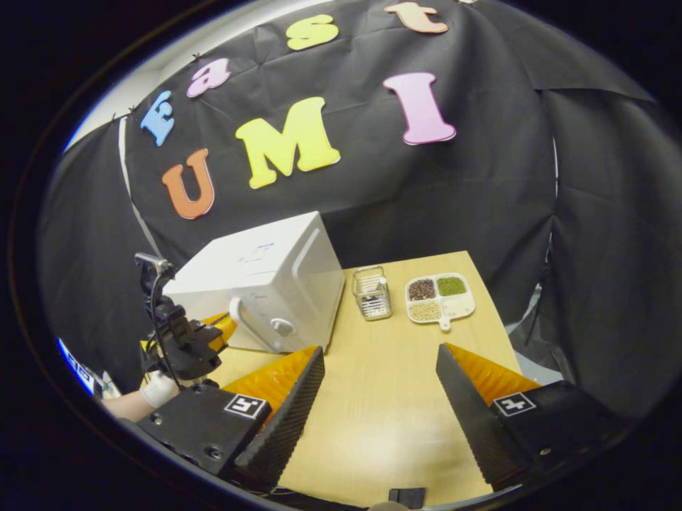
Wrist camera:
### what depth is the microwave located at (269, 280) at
35.6 cm

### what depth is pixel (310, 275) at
47.7 cm

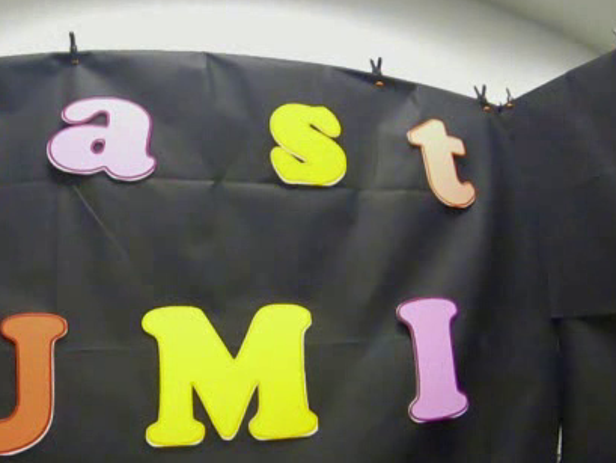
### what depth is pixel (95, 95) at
97.3 cm

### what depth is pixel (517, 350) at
104.5 cm

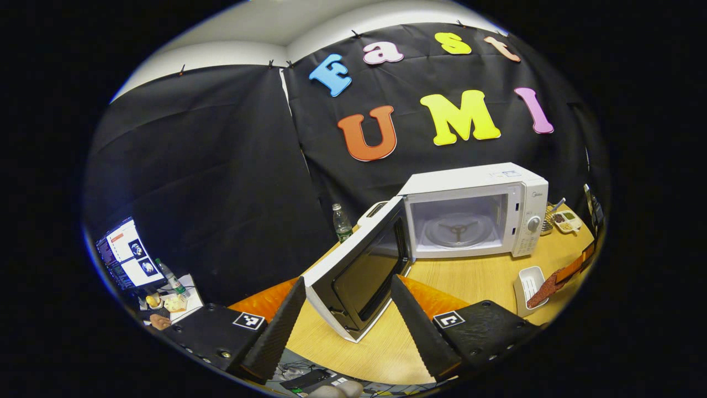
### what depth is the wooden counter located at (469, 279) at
32.6 cm

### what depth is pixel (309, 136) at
87.7 cm

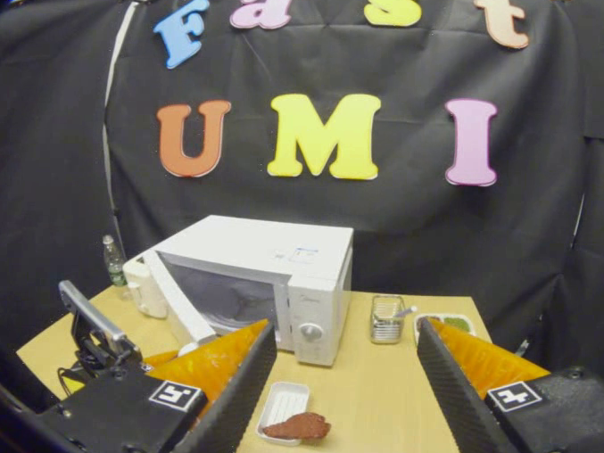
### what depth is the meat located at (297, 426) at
31.7 cm

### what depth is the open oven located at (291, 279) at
48.6 cm

